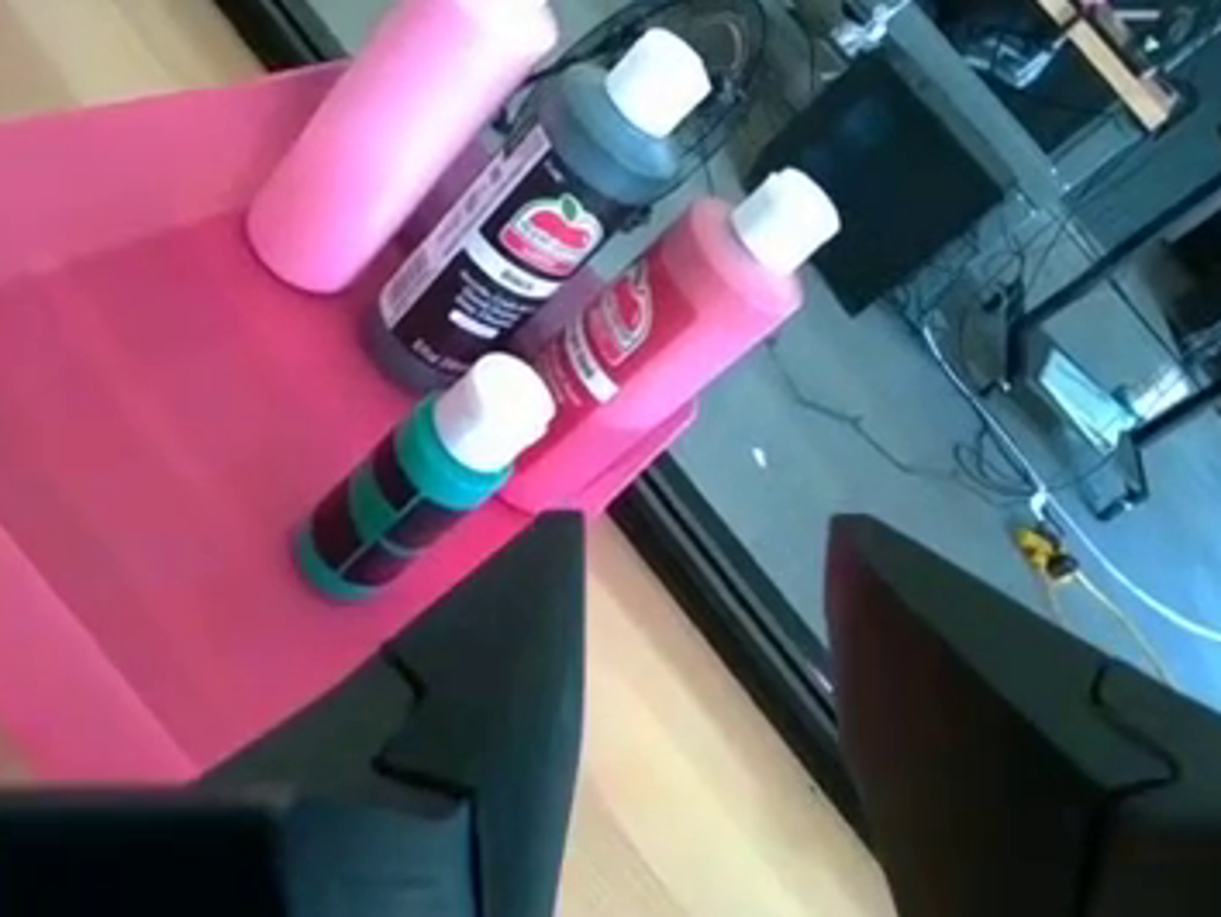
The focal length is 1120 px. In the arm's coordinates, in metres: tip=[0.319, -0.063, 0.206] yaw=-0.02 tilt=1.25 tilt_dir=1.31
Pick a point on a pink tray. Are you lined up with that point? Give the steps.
Pink tray: pixel (36, 498)
Where the gripper would land if lowered straight down: below the image
Gap right in the image: about -0.048 m
Gap up in the image: about 0.134 m
Image right, in the arm's axes = (cos(yaw), sin(yaw)) = (cos(-0.02), sin(-0.02)) = (1.000, -0.020)
Image up, in the arm's axes = (-sin(yaw), cos(yaw)) = (0.020, 1.000)
Move = gap right * image right + gap up * image up = -0.048 * (1.000, -0.020) + 0.134 * (0.020, 1.000) = (-0.045, 0.135) m
Goal = tip + move = (0.319, -0.063) + (-0.045, 0.135) = (0.274, 0.072) m
Length of the move = sqrt((-0.045)^2 + 0.135^2) = 0.142 m
Lined up (within 0.02 m)? 0.142 >= 0.02, so no
